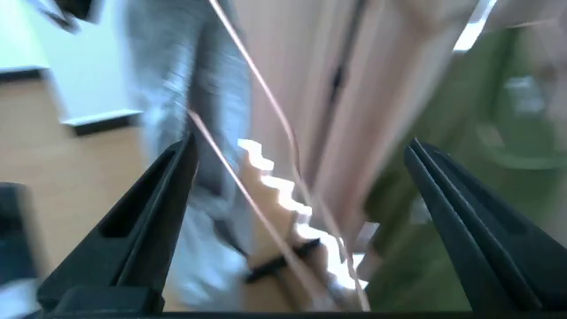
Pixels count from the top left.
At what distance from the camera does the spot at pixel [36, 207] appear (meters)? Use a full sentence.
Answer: The z-distance from the camera to the spot at pixel [36, 207] is 1.240 meters.
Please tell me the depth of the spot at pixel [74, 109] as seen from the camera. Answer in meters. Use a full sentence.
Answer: From the lens, the spot at pixel [74, 109] is about 1.541 meters away.
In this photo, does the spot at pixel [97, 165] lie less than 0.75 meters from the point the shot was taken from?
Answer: No
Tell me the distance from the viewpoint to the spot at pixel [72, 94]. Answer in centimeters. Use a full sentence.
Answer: The depth of the spot at pixel [72, 94] is 148.7 centimeters.
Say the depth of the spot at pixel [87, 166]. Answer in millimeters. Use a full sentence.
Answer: The spot at pixel [87, 166] sits 1445 millimeters from the camera.
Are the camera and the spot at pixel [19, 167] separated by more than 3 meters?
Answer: No
